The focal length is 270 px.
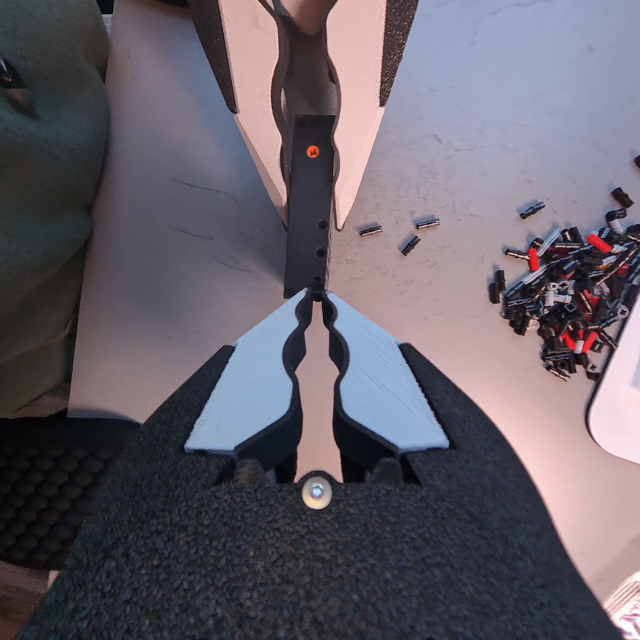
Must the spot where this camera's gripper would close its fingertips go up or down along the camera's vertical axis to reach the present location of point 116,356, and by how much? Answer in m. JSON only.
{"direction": "down", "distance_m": 0.046}

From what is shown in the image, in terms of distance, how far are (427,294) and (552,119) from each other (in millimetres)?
151

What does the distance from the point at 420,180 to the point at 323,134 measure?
3.53 inches

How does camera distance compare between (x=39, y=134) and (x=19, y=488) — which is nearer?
(x=39, y=134)

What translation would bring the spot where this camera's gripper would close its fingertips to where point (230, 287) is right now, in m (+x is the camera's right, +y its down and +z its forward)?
(-0.073, -0.012, 0.066)

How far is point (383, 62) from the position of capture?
4.67 inches

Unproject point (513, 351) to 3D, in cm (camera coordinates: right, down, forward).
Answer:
(14.9, 2.4, 20.6)

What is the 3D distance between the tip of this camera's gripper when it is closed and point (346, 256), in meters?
0.07

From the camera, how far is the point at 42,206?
17.9cm

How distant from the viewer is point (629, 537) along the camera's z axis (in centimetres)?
20.9

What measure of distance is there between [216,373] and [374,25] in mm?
153

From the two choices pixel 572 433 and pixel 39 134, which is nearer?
pixel 39 134

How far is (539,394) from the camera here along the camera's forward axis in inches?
8.16

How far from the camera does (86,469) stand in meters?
0.22

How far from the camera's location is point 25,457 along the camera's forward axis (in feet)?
0.72

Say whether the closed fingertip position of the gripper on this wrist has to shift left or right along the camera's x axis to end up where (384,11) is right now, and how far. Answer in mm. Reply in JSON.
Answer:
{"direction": "right", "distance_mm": 26}

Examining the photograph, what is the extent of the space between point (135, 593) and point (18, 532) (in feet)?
1.06

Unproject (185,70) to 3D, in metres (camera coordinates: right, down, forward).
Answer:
(-0.104, -0.194, 0.208)

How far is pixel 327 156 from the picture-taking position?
0.501 feet

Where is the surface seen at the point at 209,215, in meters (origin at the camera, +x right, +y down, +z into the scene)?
(-0.089, -0.084, 0.216)

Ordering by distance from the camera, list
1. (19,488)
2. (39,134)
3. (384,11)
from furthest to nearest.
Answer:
(19,488), (39,134), (384,11)

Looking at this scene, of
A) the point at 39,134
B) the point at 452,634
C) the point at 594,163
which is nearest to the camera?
the point at 452,634

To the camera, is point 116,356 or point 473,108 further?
point 116,356

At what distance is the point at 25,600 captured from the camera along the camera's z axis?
109.6 cm

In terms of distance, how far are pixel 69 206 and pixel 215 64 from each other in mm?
160

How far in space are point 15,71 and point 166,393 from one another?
0.734 ft

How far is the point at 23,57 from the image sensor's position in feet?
0.52
